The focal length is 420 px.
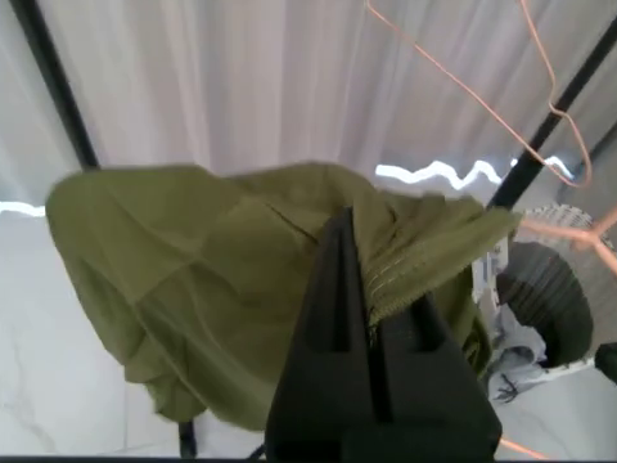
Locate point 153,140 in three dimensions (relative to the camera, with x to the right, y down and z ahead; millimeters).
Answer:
(-486, -286, 1326)

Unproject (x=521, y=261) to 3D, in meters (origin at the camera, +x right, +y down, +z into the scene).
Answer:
(0.651, 0.093, 1.248)

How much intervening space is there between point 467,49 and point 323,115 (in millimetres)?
492

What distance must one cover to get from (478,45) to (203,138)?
91.4 cm

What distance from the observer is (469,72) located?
1.364 metres

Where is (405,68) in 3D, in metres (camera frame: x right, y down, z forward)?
(0.299, -0.498, 1.266)

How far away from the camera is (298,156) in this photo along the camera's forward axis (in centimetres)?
151.7

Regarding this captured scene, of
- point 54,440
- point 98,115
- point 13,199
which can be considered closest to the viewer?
point 54,440

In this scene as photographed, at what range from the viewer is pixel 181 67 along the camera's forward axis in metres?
1.142

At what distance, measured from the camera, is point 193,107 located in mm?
1242

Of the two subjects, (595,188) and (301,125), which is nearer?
(301,125)

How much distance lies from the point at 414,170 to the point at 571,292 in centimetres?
78.8

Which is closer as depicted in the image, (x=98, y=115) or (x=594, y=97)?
(x=98, y=115)

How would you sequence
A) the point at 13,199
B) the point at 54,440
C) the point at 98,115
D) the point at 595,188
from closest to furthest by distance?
the point at 54,440
the point at 98,115
the point at 13,199
the point at 595,188

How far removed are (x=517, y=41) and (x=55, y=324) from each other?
5.390ft

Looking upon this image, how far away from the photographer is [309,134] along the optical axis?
1.449 metres

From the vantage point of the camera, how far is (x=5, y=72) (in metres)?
1.034

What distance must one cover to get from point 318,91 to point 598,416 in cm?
130.1

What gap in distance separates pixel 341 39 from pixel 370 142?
16.36 inches

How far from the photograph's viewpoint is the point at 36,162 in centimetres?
129.4

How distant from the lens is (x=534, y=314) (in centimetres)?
126.6

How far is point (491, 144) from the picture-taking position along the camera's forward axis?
1665 millimetres

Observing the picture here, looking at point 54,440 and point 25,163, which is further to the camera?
point 25,163
